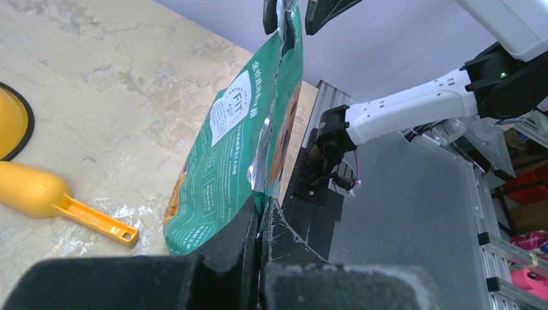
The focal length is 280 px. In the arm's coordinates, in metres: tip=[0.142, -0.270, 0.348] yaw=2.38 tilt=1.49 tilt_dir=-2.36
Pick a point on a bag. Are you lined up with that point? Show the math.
Bag: at (232, 166)
Spot straight below the gripper: (263, 202)
Error right in the image ≈ -0.016 m
Error up in the image ≈ 0.033 m
Image right, in the arm's axes = (cos(yaw), sin(yaw)) = (cos(2.38), sin(2.38)) = (-0.724, 0.690)
Image up, in the arm's axes = (-sin(yaw), cos(yaw)) = (-0.690, -0.724)
Move = error right × image right + error up × image up = -0.016 × (-0.724, 0.690) + 0.033 × (-0.690, -0.724) = (-0.011, -0.035) m
New position = tip + move = (0.142, -0.270) + (-0.011, -0.035) = (0.131, -0.305) m
Distance to move = √((-0.011)² + (-0.035)²) = 0.037 m
Lined up (within 0.02 m)? 0.037 ≥ 0.02, so no
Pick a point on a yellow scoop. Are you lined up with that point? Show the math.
Yellow scoop: at (35, 192)
Spot straight below the gripper: (263, 202)
Error right in the image ≈ -0.233 m
Error up in the image ≈ 0.114 m
Image right, in the arm's axes = (cos(yaw), sin(yaw)) = (cos(2.38), sin(2.38)) = (-0.724, 0.690)
Image up, in the arm's axes = (-sin(yaw), cos(yaw)) = (-0.690, -0.724)
Move = error right × image right + error up × image up = -0.233 × (-0.724, 0.690) + 0.114 × (-0.690, -0.724) = (0.090, -0.243) m
New position = tip + move = (0.142, -0.270) + (0.090, -0.243) = (0.232, -0.513) m
Distance to move = √(0.090² + (-0.243)²) = 0.259 m
Lined up (within 0.02 m)? 0.259 ≥ 0.02, so no
